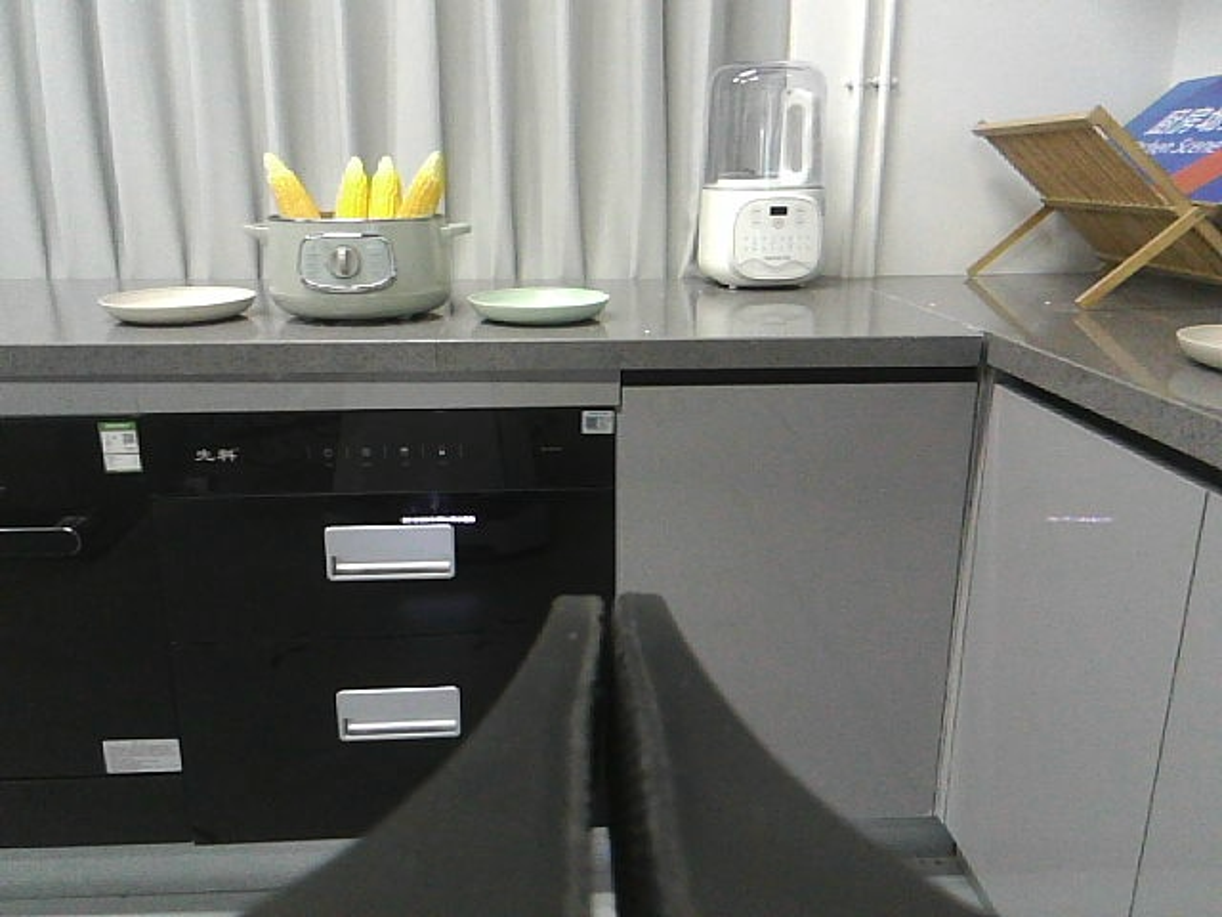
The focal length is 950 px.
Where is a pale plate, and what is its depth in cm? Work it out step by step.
Position in the image: (558, 300)
Opposite edges: (474, 305), (604, 305)
Size in the image = 604 − 474 = 130 px
True size ≈ 17.4 cm
Distance = focal length × true size ÷ size in the image = 950 × 17.4 ÷ 130 = 127.2 cm
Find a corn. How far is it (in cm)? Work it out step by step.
Position in the image: (426, 190)
Opposite edges: (412, 216), (442, 157)
Size in the image = √((442 − 412)² + (216 − 157)²) = 66 px
True size ≈ 9.2 cm
Distance = focal length × true size ÷ size in the image = 950 × 9.2 ÷ 66 = 132.4 cm
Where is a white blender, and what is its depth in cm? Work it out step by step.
Position in the image: (760, 195)
Opposite edges: (758, 286), (764, 64)
Size in the image = √((764 − 758)² + (286 − 64)²) = 222 px
True size ≈ 36.2 cm
Distance = focal length × true size ÷ size in the image = 950 × 36.2 ÷ 222 = 154.9 cm
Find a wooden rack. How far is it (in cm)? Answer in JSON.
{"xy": [1093, 176], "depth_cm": 145.2}
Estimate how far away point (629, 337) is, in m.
1.182
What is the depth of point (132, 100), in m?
1.654
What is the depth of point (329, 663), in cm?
127.7
